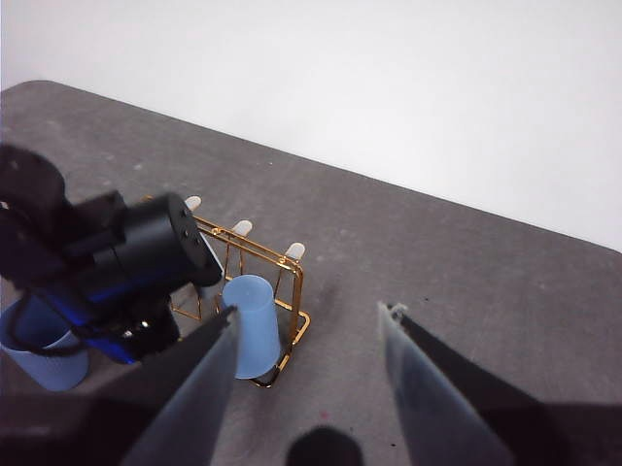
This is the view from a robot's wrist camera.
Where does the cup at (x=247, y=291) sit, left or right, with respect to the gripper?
left
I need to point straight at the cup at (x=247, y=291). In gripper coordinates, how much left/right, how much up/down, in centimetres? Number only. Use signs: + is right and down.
[-7.8, 16.3]
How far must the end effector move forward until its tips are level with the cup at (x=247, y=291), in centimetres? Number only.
31.9
